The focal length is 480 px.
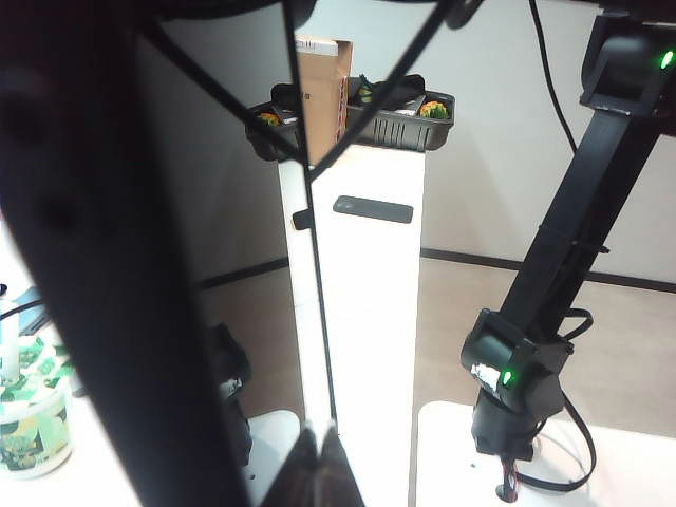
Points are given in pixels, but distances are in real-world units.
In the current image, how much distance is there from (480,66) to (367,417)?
174.9cm

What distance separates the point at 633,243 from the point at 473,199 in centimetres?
70.1

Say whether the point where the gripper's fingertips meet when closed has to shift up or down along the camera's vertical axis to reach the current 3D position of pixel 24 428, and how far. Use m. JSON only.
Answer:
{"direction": "down", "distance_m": 0.096}

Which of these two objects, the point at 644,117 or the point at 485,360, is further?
the point at 485,360

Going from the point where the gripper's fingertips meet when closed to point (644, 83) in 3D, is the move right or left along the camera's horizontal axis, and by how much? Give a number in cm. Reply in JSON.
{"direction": "right", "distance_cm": 21.3}

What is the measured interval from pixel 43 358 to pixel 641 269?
234.2 centimetres

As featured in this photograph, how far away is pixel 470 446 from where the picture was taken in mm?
489

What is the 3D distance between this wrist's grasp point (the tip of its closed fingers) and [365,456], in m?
0.396

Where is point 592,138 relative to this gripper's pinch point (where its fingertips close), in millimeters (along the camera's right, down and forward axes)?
(196, -126, 274)

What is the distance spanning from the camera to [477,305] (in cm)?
205.3

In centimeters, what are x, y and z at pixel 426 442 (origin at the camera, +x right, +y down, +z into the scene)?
(8.0, 19.0, 48.9)

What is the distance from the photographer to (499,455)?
47.0 centimetres

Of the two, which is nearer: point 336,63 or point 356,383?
point 356,383

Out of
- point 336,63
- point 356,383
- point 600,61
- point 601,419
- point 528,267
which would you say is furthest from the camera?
point 601,419

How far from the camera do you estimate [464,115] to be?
201.2 centimetres

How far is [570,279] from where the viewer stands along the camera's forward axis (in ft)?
1.293

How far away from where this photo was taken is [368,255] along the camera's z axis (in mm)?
822

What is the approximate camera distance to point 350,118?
140.2 centimetres

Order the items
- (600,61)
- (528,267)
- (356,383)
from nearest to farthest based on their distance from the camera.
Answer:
(600,61)
(528,267)
(356,383)

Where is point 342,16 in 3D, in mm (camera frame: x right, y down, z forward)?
(-16, -913, 1845)

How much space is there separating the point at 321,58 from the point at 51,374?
37.20 inches

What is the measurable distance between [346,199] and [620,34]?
0.733 metres

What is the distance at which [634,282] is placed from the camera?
219.3 cm

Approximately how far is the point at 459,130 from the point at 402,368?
1666 mm

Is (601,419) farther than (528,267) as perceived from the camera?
Yes

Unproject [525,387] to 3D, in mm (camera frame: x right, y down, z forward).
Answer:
(151, 112, 407)

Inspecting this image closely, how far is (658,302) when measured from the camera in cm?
225.0
